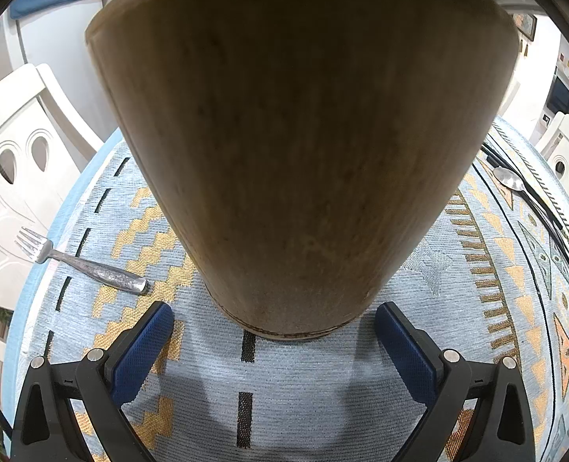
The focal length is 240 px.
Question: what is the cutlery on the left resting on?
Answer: it's resting on the light blue patterned tablecloth.

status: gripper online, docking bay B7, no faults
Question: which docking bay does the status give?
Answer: bay B7

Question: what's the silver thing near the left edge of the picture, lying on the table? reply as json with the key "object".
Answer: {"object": "fork"}

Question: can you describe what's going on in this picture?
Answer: a gripper with two dark fingers is over a table covered with a light blue patterned cloth, with a big brown tapered object right in front of the camera. there's some cutlery lying on the cloth on either side. white chairs are around the table.

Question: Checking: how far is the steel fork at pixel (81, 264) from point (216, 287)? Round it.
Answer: ~11 centimeters.

